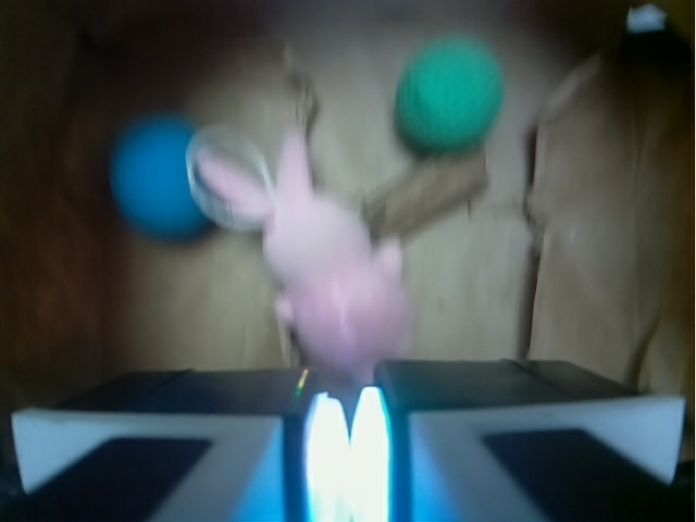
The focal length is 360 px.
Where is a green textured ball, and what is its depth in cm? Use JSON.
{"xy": [450, 86], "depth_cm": 12.1}
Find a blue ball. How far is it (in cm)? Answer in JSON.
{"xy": [150, 189], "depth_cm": 12.2}
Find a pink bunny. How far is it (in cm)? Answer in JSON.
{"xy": [342, 299], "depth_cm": 12.5}
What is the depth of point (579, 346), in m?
0.150
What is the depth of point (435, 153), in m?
0.141
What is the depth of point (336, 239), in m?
0.123
